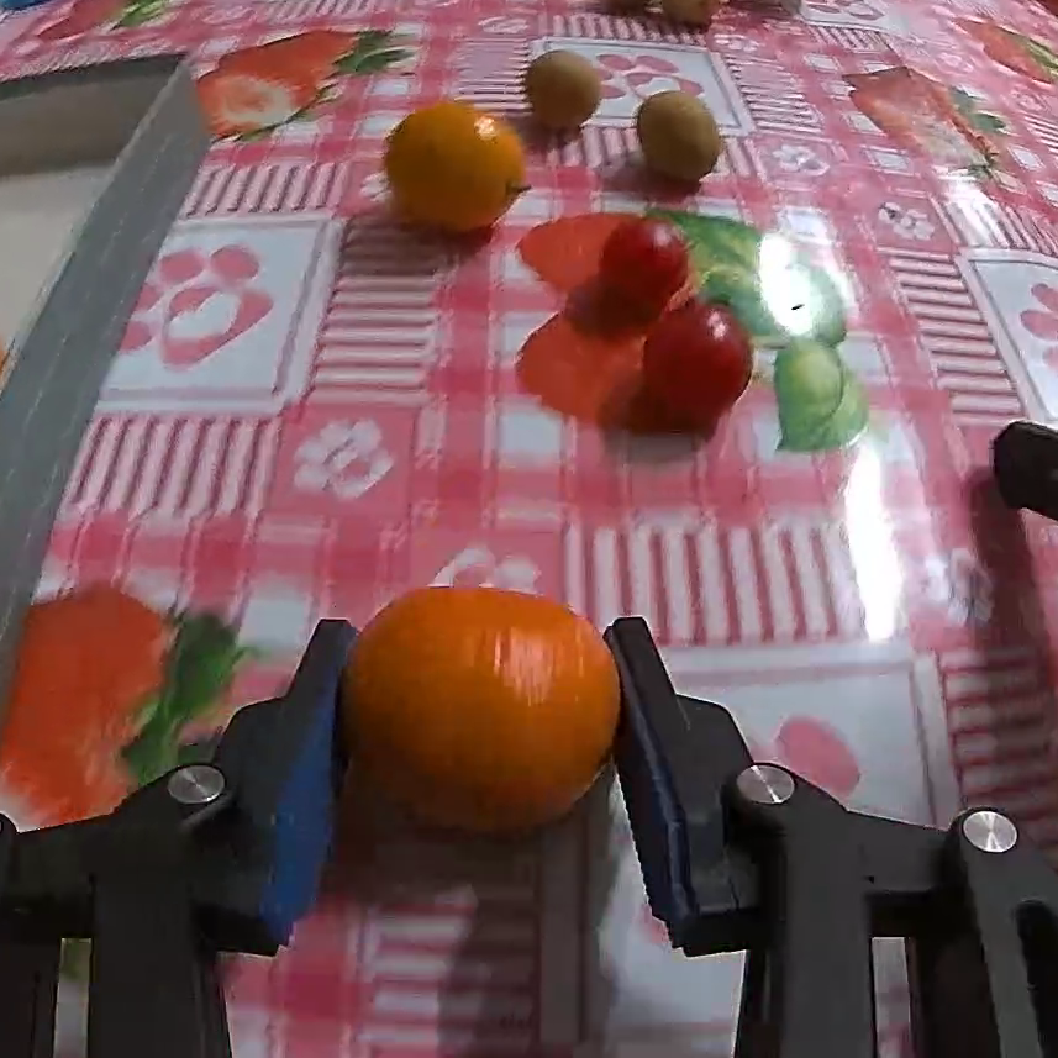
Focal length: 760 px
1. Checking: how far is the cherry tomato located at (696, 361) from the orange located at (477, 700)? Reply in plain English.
It's about 85 mm.
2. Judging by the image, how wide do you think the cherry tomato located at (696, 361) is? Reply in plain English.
22 mm, roughly.
